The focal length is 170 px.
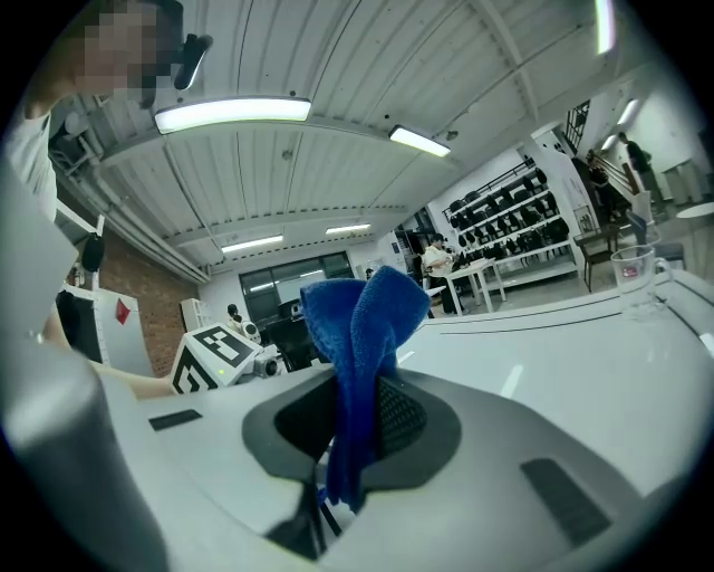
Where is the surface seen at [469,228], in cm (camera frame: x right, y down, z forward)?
(209.2, -101.6, 279.9)

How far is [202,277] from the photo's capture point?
10.323ft

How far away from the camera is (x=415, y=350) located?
0.404 m

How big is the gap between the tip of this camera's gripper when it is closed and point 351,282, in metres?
0.053

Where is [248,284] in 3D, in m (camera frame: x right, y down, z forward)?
(-2.901, 0.065, 3.946)

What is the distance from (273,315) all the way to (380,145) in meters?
4.377

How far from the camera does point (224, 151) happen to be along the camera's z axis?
4.140ft

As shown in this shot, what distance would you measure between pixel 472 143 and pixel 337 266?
4.306m

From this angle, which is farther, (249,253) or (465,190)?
(465,190)

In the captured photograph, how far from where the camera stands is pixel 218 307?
3483 mm

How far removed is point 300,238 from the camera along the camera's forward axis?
4.197m

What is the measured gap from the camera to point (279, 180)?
82.99 inches

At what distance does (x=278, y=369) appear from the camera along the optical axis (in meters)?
0.171

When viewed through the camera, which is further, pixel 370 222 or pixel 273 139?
pixel 370 222

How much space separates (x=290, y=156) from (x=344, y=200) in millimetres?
1602

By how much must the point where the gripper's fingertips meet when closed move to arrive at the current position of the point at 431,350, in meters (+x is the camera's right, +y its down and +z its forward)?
(0.179, 0.111, 0.263)

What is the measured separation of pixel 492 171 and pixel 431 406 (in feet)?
25.124

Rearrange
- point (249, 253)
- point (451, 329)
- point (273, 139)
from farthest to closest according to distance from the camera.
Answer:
point (249, 253) > point (273, 139) > point (451, 329)

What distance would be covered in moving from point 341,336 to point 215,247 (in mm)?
4190

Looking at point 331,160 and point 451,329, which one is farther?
point 331,160

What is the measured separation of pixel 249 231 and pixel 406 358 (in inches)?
145.36

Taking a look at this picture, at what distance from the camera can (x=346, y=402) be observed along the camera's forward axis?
87 millimetres

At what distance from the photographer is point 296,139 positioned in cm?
154.8

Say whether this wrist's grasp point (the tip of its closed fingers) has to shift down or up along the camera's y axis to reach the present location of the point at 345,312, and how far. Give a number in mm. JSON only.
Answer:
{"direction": "up", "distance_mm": 34}

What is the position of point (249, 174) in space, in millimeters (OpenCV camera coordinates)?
(-1437, -1401, 1756)

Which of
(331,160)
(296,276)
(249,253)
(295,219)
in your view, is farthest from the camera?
(296,276)

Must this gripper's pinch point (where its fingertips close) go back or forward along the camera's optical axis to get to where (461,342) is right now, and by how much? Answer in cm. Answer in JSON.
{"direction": "forward", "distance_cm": 23.5}
